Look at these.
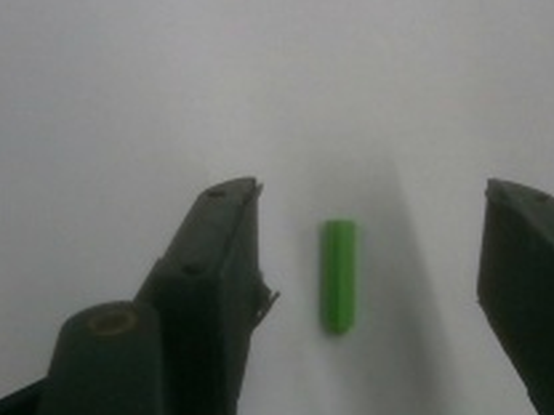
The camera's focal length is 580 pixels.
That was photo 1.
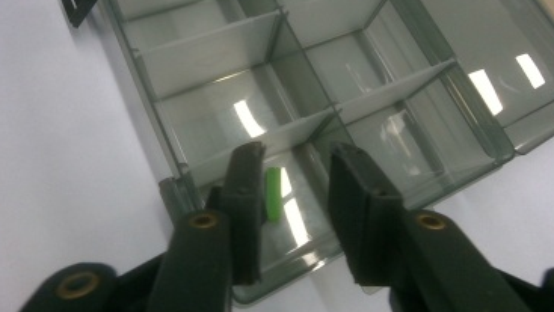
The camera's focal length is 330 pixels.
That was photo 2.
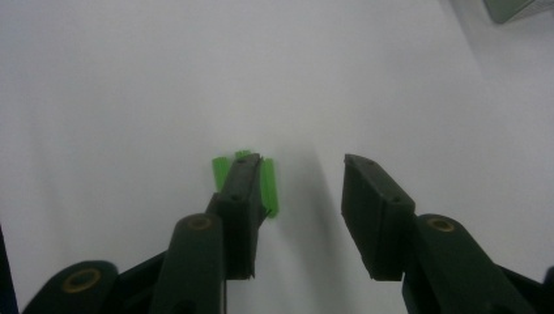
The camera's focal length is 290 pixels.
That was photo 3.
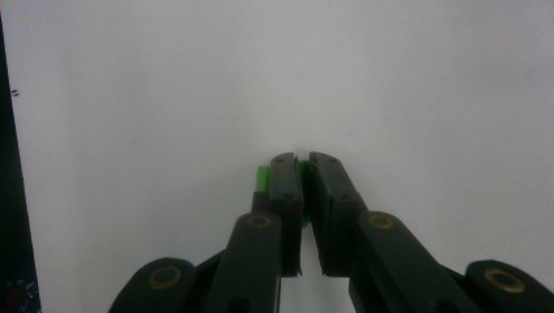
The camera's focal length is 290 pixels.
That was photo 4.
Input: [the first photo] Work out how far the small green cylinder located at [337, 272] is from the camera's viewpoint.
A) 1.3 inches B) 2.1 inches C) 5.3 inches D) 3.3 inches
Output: C
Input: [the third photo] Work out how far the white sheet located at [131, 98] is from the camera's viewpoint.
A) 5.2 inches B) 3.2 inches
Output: A
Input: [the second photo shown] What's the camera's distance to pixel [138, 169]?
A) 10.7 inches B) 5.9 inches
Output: B
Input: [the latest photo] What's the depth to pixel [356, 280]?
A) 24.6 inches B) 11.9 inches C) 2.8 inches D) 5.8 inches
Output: C
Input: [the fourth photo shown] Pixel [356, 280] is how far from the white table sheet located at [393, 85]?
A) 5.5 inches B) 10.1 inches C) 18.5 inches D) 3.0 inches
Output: D
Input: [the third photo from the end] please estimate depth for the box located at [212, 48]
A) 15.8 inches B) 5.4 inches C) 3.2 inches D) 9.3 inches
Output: B
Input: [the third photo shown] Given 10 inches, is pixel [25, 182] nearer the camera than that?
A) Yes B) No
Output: A
